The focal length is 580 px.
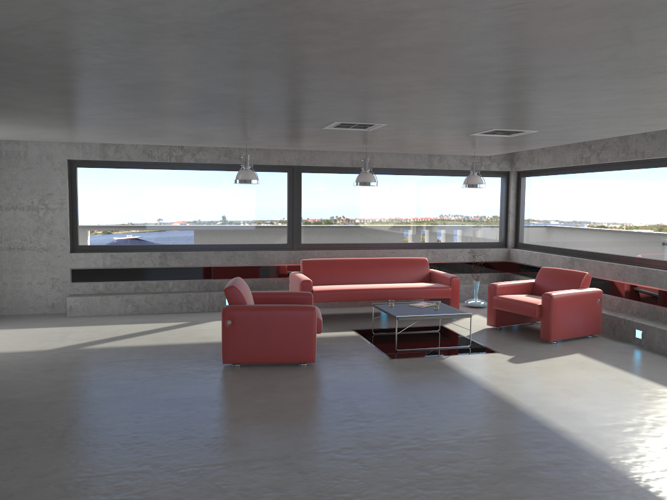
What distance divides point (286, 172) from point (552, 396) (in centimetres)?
613

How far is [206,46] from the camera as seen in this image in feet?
10.1

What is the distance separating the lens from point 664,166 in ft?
25.5

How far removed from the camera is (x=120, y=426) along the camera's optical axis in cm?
466

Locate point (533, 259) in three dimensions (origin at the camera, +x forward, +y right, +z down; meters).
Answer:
(10.44, 3.62, 0.17)

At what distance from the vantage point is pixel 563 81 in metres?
3.86

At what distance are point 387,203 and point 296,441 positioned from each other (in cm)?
682

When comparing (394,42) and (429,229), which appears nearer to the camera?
(394,42)

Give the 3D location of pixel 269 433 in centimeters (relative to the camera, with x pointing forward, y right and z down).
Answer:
(455, -50, 144)

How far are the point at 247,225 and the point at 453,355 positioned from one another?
183 inches

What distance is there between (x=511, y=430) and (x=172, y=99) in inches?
151

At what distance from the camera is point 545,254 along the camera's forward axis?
33.1ft

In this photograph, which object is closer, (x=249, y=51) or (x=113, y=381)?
(x=249, y=51)

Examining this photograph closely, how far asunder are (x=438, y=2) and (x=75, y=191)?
8.31 m

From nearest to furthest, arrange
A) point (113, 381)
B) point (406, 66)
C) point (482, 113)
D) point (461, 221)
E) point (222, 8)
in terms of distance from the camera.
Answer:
point (222, 8), point (406, 66), point (482, 113), point (113, 381), point (461, 221)

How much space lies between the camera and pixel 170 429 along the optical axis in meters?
4.61

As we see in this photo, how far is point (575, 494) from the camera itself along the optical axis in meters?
3.63

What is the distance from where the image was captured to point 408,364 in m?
6.52

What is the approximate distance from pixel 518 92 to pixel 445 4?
2.09 m

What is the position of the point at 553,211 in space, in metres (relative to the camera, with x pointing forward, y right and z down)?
(10.16, 3.88, -0.68)

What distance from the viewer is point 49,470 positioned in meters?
3.88

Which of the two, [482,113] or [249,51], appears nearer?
[249,51]

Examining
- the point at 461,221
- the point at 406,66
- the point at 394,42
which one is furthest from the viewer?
the point at 461,221
